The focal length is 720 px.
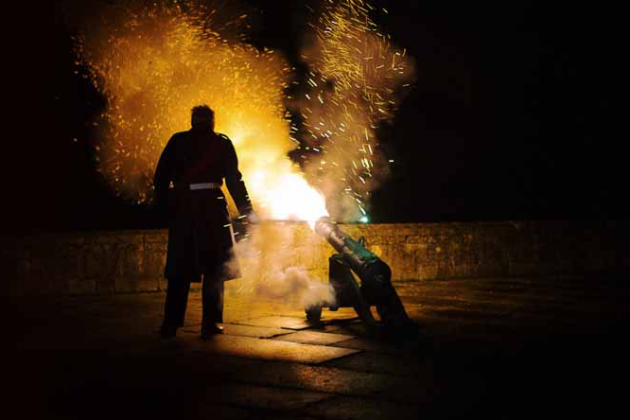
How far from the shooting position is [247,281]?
35.2 feet

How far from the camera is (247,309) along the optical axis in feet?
27.9

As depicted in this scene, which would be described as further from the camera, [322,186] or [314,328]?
[322,186]

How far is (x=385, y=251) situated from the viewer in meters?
12.0

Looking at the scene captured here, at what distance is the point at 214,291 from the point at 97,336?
1124mm

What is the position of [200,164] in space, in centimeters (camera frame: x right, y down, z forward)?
(-109, -44, 687)

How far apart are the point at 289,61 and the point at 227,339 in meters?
10.6

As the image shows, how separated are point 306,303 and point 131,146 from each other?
6.56m

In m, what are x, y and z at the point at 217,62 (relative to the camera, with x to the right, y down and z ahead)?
(-1.62, -2.44, 12.03)

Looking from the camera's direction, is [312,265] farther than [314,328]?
Yes

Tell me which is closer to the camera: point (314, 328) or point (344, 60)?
point (314, 328)

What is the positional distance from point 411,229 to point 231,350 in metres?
6.90

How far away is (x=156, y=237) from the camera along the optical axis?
33.6 ft

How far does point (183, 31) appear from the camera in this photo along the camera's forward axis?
1161cm

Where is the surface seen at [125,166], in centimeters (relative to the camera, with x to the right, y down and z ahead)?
(-348, -79, 1328)

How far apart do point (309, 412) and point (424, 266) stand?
8.52 meters

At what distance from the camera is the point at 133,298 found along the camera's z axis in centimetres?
952

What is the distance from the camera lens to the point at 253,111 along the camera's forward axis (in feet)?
40.8

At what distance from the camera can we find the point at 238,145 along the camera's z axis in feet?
39.6

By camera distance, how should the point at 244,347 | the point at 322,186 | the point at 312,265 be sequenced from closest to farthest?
the point at 244,347, the point at 312,265, the point at 322,186

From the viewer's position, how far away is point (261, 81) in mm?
12724

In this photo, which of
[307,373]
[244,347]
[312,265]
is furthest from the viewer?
[312,265]

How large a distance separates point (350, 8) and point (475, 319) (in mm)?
6160
